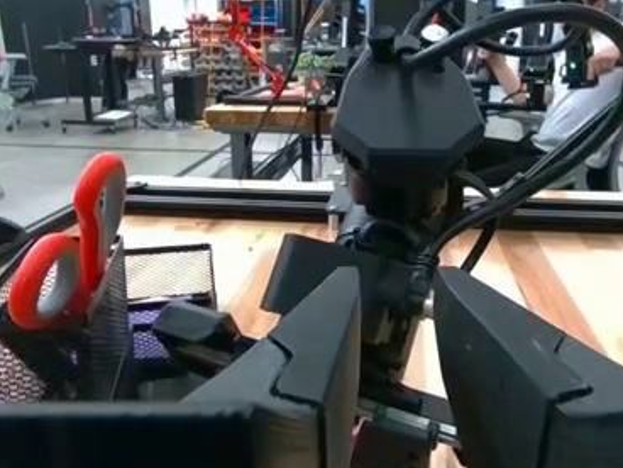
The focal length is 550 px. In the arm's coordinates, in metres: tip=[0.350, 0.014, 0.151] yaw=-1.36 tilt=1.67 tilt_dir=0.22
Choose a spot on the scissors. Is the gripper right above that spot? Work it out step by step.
Scissors: pixel (51, 302)
Spot straight below the gripper: below the image
Gap right in the image ≈ -0.143 m
Gap up in the image ≈ 0.116 m
Image right, in the arm's axes = (cos(yaw), sin(yaw)) = (cos(-1.36), sin(-1.36)) = (0.209, -0.978)
Image up, in the arm's axes = (-sin(yaw), cos(yaw)) = (0.978, 0.209)
Move = gap right × image right + gap up × image up = -0.143 × (0.209, -0.978) + 0.116 × (0.978, 0.209) = (0.084, 0.164) m
Goal = tip + move = (0.350, 0.014) + (0.084, 0.164) = (0.434, 0.178) m
Length of the move = √(0.084² + 0.164²) = 0.184 m
Lined up (within 0.02 m)? 0.184 ≥ 0.02, so no
